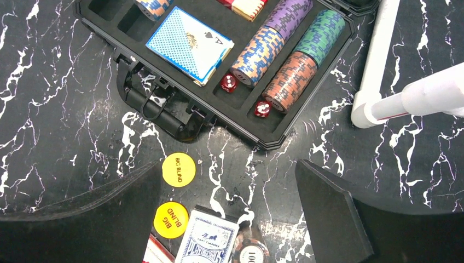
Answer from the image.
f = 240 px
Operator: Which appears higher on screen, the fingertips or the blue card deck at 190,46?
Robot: The blue card deck at 190,46
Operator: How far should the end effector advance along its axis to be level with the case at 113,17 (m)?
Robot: 0.261 metres
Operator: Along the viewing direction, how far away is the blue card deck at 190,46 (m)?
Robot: 0.295 metres
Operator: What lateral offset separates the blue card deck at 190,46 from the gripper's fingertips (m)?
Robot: 0.048 metres to the left
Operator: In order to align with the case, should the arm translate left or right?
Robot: Left
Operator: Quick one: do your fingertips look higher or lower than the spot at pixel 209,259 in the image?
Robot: Higher
